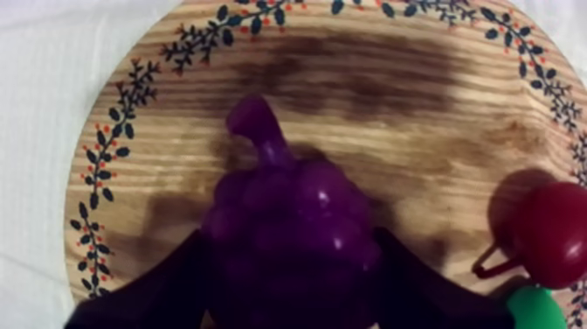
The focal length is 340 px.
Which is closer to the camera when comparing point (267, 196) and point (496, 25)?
point (267, 196)

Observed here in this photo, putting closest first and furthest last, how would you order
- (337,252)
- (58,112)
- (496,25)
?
(337,252) → (496,25) → (58,112)

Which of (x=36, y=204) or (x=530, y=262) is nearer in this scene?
(x=530, y=262)

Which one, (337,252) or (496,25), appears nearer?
(337,252)

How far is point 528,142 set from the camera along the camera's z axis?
13.6 cm

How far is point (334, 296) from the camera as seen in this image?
9.4cm

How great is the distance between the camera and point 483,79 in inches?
5.29

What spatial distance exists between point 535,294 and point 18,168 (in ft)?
0.970

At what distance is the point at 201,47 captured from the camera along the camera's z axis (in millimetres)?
138

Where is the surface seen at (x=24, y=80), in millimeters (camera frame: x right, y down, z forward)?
(-171, -52, 152)

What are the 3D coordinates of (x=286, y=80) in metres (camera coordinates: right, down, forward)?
(-0.007, -0.036, 0.141)

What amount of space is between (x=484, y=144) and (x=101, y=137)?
179 millimetres

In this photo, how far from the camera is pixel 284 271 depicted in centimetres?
9.5

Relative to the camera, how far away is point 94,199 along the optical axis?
144mm

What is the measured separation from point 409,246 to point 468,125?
0.061 m

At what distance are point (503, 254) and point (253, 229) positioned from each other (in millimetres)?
124

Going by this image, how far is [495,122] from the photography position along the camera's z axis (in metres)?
0.137

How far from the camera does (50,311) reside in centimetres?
16.0

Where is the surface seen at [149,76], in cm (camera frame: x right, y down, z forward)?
(-6.9, -4.0, 13.9)

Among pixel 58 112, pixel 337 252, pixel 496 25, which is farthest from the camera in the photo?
pixel 58 112

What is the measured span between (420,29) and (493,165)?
0.231 feet

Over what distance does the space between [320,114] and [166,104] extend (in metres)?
0.068

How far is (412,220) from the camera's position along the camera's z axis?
0.475ft
